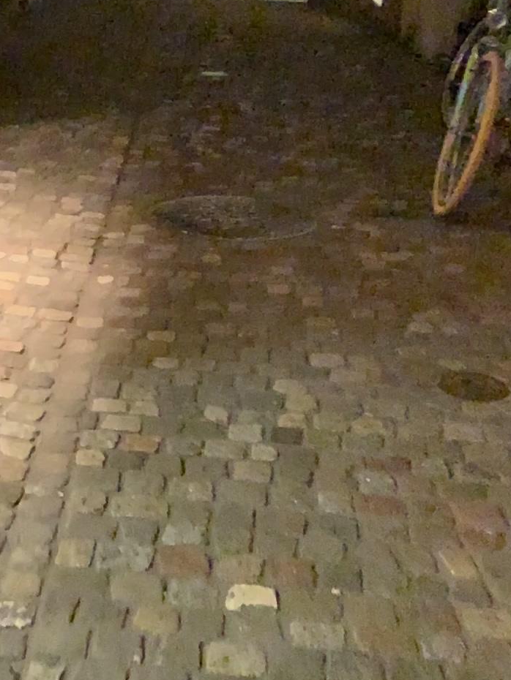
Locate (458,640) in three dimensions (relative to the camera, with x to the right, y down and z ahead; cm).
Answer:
(37, 54, 212)

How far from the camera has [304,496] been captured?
8.44ft

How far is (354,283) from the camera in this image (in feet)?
13.0

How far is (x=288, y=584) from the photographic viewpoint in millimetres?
2233

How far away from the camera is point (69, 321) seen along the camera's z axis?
342cm

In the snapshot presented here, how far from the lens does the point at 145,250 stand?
13.6 feet

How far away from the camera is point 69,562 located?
223 cm

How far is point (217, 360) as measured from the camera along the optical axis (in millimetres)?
3269

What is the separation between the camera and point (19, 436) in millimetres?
2699

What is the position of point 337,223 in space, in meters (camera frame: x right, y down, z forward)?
(0.31, -0.45, 4.61)

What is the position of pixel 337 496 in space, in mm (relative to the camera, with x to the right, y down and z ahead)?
(182, 347, 2585)

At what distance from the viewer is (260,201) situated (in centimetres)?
484
